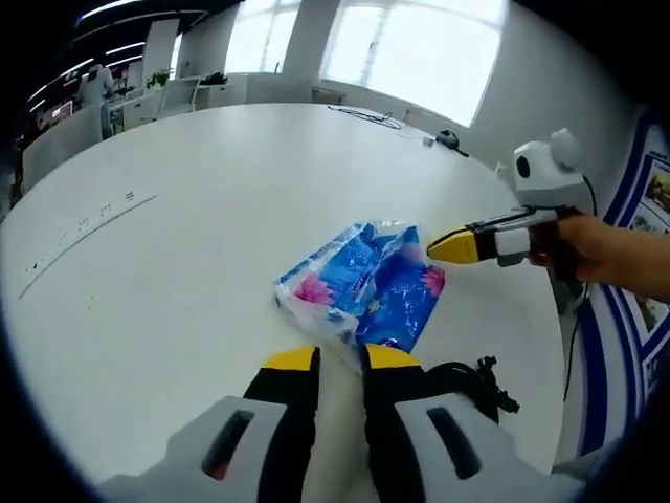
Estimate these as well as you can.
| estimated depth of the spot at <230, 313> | 13 cm. |
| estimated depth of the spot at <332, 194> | 29 cm. |
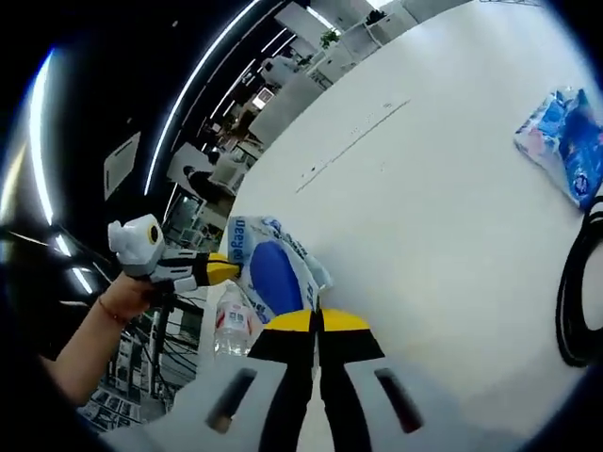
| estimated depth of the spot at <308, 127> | 60 cm. |
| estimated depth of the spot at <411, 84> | 29 cm. |
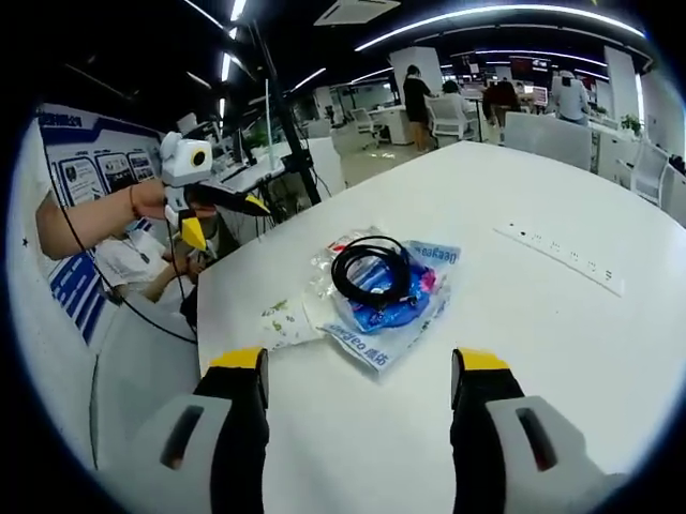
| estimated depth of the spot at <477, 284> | 29 cm. |
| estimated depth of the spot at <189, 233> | 22 cm. |
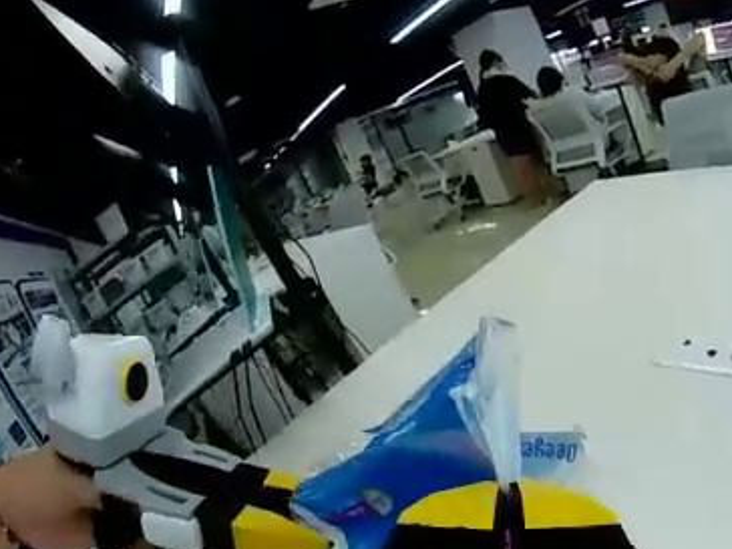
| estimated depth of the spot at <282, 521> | 19 cm. |
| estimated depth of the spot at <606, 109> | 264 cm. |
